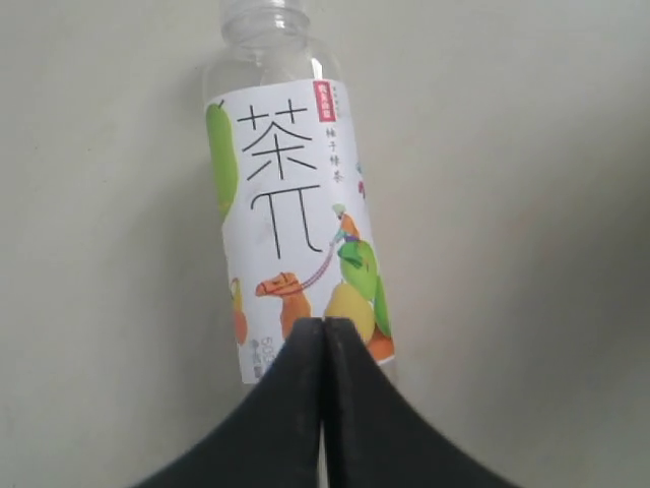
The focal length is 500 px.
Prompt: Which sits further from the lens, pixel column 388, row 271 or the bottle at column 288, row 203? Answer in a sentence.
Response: From the camera's viewpoint, the farther of the bottle at column 288, row 203 and pixel column 388, row 271 is pixel column 388, row 271.

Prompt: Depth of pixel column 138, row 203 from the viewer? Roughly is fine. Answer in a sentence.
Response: The image puts pixel column 138, row 203 at a depth of 0.25 meters.

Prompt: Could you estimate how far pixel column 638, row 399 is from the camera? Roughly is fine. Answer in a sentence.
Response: The estimated depth of pixel column 638, row 399 from the camera is 0.23 meters.

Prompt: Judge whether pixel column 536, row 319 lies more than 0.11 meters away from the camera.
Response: Yes.

